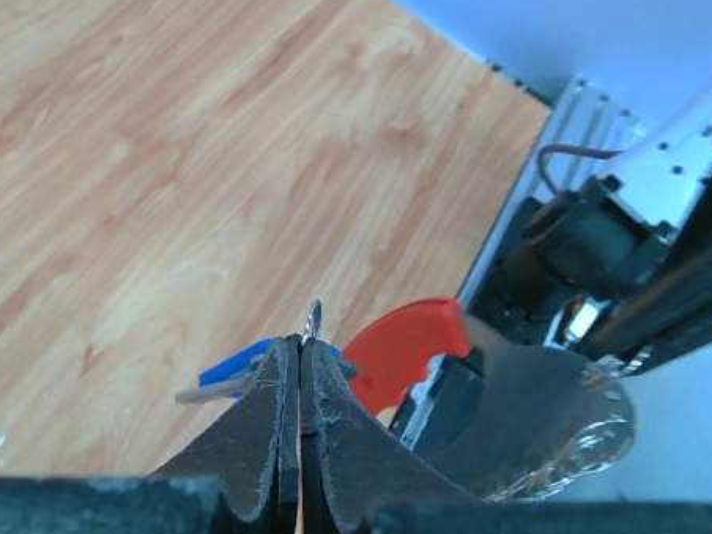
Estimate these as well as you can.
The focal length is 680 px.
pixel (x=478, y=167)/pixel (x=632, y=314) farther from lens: pixel (x=478, y=167)
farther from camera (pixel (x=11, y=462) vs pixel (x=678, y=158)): pixel (x=678, y=158)
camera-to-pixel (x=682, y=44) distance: 71.4 cm
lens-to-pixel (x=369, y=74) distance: 67.5 cm
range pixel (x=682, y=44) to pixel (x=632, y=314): 62.6 cm
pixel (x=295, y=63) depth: 64.4 cm
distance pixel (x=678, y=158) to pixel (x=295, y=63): 34.5 cm
